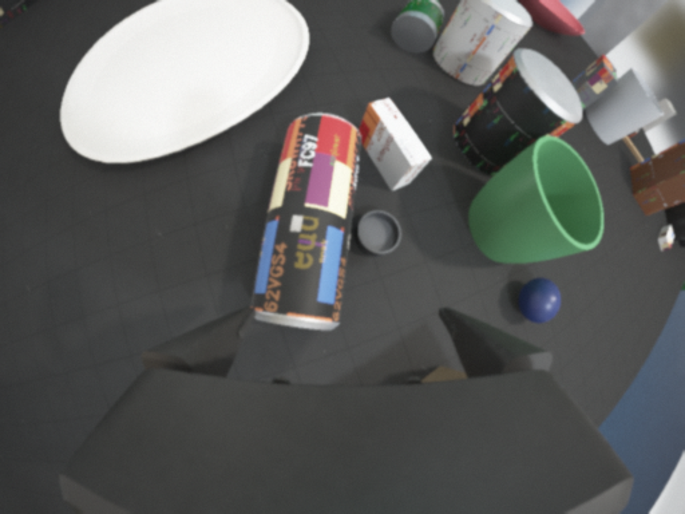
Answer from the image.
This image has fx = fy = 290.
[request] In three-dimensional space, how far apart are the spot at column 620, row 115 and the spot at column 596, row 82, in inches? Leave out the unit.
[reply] 3.0
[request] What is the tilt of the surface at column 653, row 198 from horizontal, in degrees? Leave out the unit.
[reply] 90
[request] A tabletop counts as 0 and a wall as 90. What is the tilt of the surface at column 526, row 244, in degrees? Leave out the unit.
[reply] 88
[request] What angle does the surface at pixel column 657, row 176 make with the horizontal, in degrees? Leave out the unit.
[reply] 90
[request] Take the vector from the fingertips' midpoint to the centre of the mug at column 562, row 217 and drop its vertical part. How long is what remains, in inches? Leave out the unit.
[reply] 6.8
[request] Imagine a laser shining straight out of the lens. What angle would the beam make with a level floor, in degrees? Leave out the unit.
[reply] 75
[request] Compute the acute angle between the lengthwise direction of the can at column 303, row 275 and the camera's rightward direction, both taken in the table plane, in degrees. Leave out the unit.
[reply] 83
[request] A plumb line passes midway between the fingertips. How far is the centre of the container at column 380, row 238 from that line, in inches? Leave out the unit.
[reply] 2.6
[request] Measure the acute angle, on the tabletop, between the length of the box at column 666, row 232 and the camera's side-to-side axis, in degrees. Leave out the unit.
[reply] 26
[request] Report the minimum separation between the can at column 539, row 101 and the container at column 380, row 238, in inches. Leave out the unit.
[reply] 4.2
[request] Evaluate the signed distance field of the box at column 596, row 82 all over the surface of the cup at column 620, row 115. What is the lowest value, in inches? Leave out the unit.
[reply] 0.6
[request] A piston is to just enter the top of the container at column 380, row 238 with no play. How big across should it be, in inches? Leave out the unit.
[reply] 1.1
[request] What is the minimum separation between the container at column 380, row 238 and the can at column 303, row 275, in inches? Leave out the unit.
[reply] 0.4
